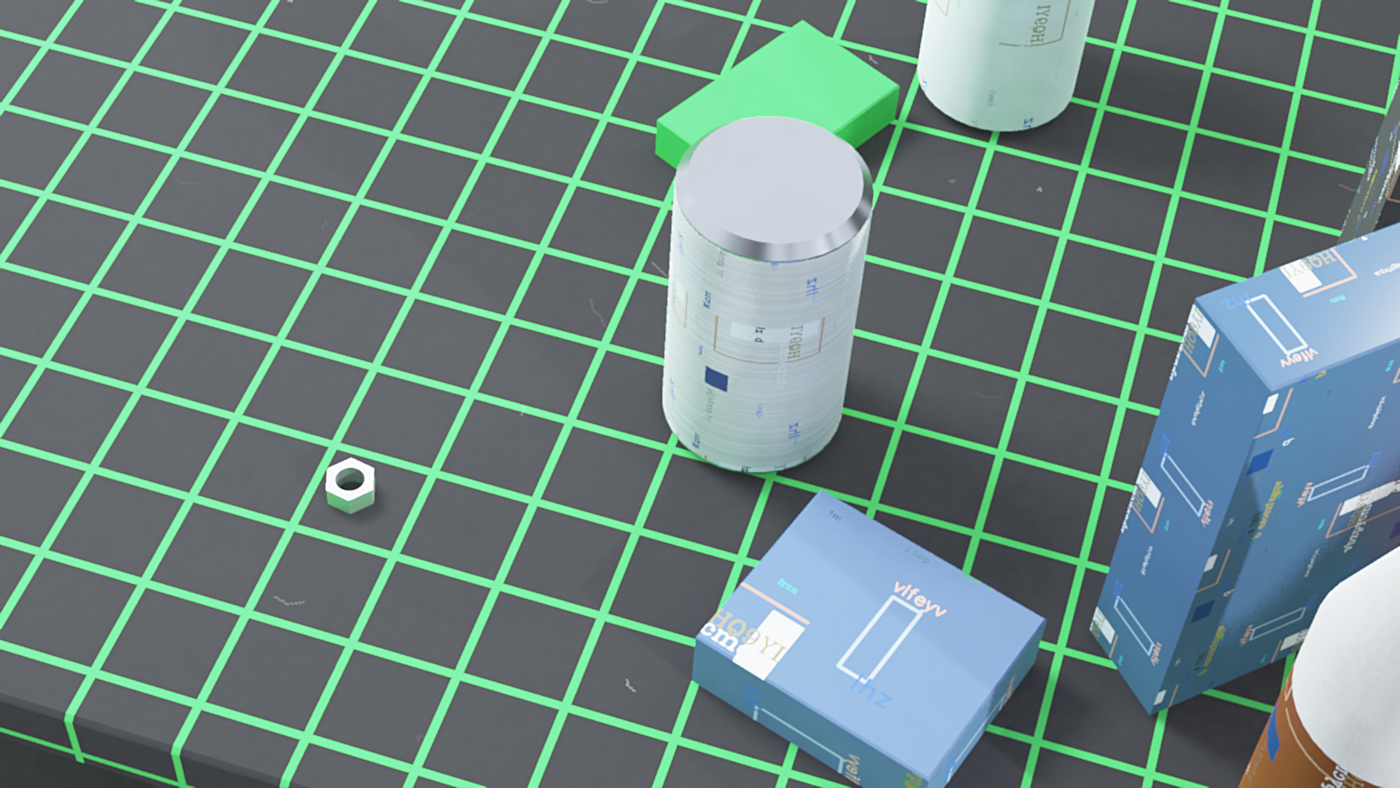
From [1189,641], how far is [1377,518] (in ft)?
0.237

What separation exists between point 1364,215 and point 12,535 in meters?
0.487

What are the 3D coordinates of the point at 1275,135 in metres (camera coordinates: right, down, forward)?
(0.238, -0.107, 0.978)

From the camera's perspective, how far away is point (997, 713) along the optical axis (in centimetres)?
79.6

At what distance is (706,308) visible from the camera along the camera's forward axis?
0.792 meters

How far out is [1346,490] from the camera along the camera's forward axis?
737 millimetres

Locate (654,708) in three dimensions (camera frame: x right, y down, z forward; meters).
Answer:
(-0.015, 0.105, 0.792)

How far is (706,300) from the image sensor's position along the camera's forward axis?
0.789m

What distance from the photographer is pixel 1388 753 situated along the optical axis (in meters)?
0.642

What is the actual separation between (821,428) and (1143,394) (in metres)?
0.130

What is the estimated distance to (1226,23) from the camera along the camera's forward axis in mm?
1020

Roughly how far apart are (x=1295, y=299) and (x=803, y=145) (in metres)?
0.182

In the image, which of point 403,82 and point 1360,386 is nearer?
point 1360,386

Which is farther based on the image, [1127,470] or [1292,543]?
[1127,470]

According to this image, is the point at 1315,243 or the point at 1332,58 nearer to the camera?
the point at 1315,243

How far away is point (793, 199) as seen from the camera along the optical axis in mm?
774

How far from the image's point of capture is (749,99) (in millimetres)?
948
